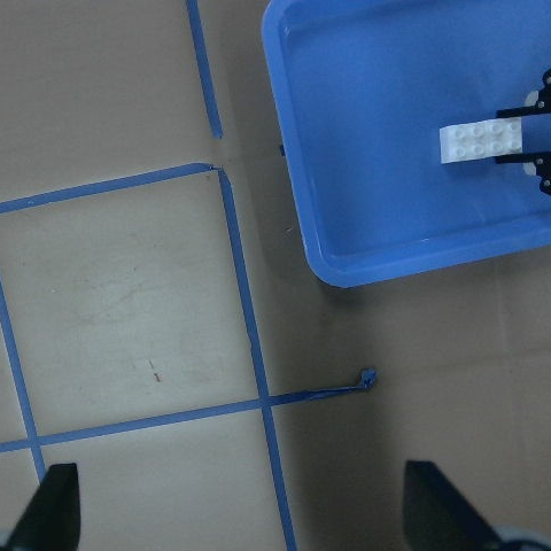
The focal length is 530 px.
- the blue tray at (372, 74) lateral displacement relative to the gripper: 14 cm right
- wrist cam up-down from the gripper axis to the blue tray at (372, 74): 21 cm up
- the blue tray at (372, 74) ahead of fingertips along the tool axis: 35 cm
